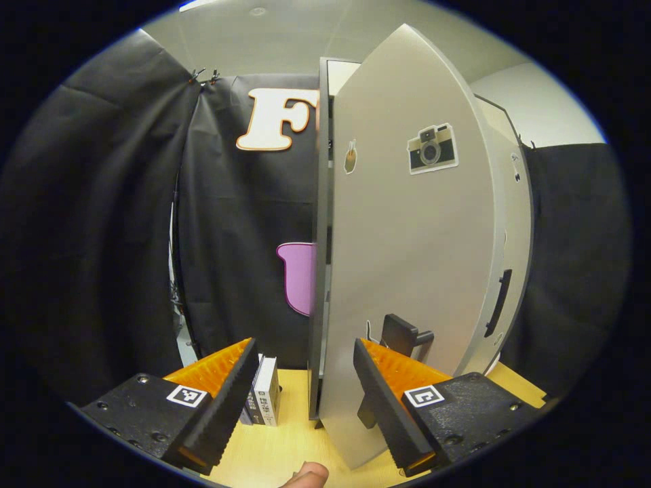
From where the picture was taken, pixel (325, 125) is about 30 cm away.
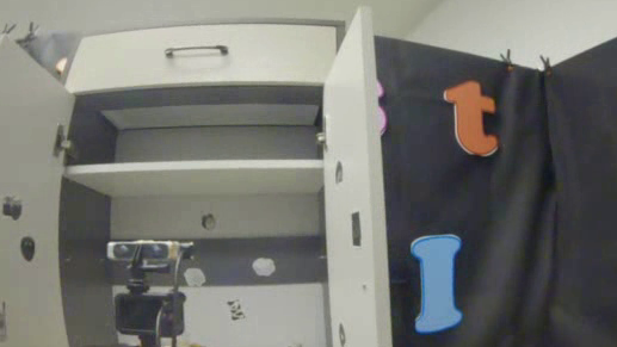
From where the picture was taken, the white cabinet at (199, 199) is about 84 cm away.
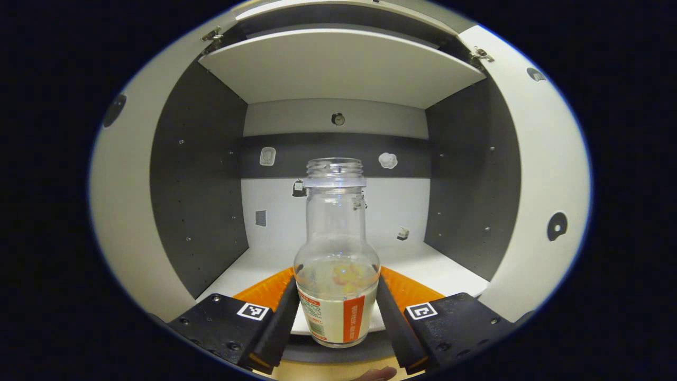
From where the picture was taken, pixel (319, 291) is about 9 cm away.
